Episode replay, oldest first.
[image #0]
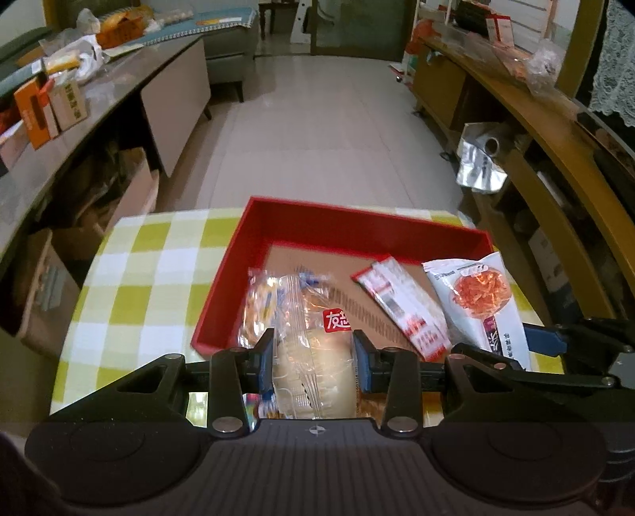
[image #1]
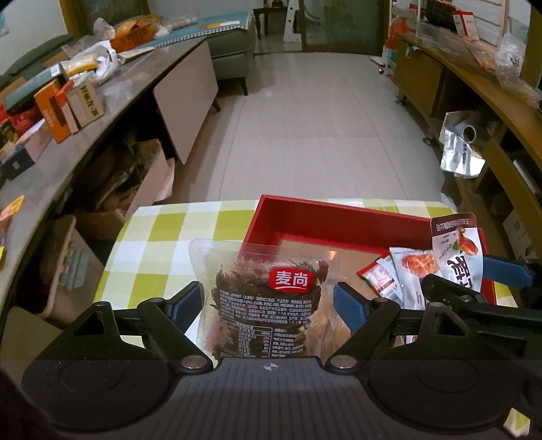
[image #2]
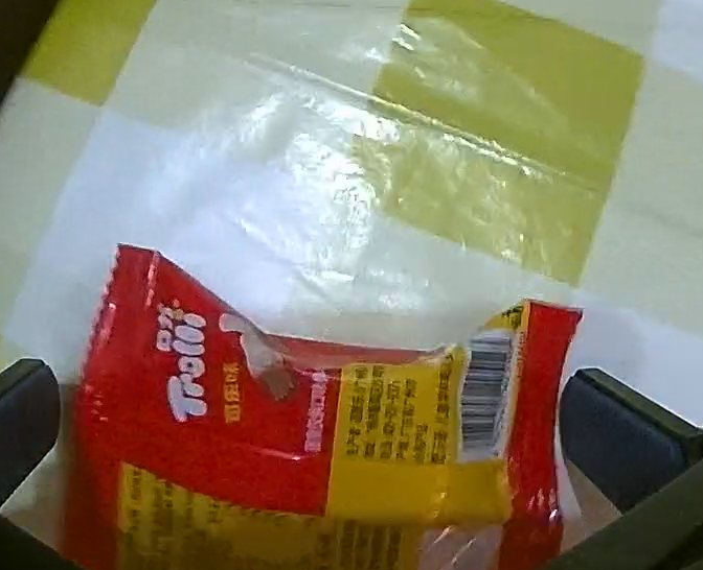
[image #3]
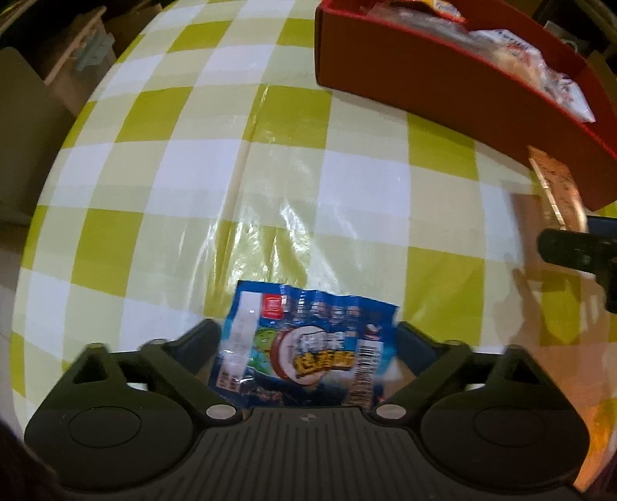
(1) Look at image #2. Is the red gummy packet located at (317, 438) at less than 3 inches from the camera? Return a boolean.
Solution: False
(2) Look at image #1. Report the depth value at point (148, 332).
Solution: Approx. 3.0 inches
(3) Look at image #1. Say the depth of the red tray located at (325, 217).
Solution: Approx. 11.5 inches
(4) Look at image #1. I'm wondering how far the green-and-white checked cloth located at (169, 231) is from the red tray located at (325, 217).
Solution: Approx. 9.1 inches
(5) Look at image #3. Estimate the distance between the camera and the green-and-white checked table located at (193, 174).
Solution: Approx. 6.6 inches
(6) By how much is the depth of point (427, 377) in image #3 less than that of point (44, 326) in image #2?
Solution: 3.4 inches
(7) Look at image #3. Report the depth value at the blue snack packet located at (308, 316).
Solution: Approx. 5.5 inches
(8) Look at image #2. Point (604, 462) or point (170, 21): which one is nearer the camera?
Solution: Point (604, 462)
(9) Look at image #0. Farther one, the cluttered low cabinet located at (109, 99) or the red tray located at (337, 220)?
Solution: The cluttered low cabinet
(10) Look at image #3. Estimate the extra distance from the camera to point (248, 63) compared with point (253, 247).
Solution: Approx. 1.3 inches
